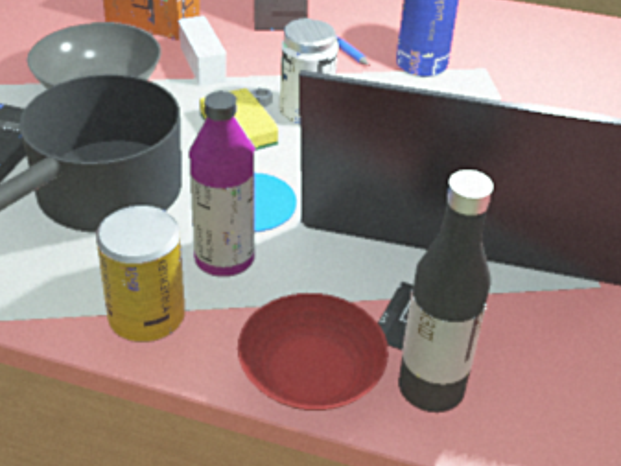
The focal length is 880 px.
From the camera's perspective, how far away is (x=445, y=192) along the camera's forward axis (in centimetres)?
85.4

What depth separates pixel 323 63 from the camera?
3.400 feet

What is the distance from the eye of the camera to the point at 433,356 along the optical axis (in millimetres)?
733

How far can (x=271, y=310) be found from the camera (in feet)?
2.703

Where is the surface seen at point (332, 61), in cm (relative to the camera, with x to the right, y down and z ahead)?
(2.6, -20.6, 104.6)

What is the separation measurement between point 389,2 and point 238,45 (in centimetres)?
26.9

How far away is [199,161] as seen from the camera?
0.804m

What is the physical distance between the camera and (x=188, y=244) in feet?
3.035

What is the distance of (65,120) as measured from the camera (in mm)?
1002

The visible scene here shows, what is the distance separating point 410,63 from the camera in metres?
1.179

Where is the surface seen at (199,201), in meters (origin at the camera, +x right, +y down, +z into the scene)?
(-0.105, -0.030, 0.833)

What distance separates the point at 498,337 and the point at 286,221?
0.840 feet

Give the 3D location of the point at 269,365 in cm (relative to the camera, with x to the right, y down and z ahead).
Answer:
(-3.7, 11.9, 80.4)

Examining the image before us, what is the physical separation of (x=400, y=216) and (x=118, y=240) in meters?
0.292

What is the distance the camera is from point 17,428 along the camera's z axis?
68.01 inches
